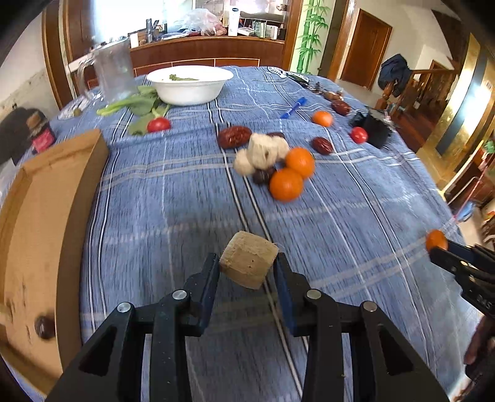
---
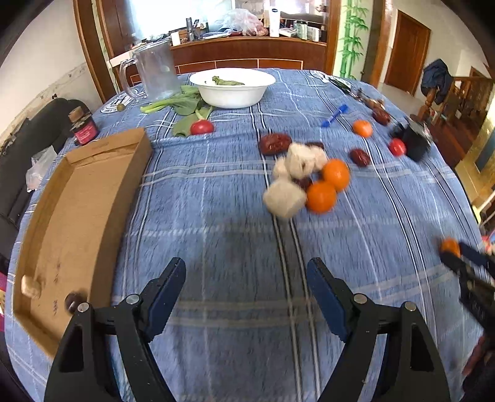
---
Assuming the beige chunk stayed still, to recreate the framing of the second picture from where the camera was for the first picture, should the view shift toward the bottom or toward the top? toward the bottom
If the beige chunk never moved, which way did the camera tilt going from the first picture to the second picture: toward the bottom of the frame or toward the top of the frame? toward the bottom of the frame
